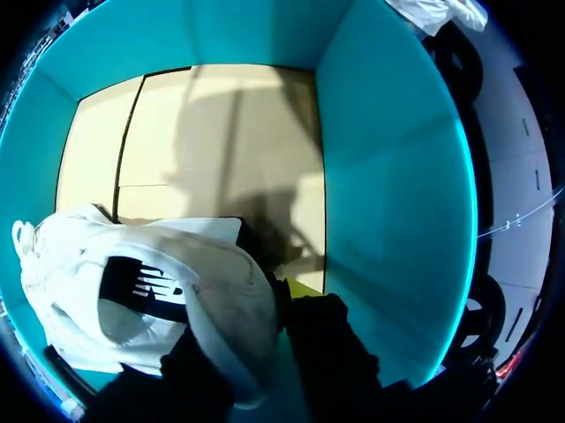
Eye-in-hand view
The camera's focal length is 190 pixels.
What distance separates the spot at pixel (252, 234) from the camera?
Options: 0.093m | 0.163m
0.163m
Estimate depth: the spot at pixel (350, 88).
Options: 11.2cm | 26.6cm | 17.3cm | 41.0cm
11.2cm
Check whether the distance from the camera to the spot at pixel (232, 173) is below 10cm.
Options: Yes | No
No
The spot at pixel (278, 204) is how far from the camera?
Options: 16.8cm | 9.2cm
16.8cm
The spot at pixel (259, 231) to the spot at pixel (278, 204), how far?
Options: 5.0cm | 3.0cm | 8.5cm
3.0cm
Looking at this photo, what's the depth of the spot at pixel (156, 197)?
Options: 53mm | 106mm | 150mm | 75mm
150mm
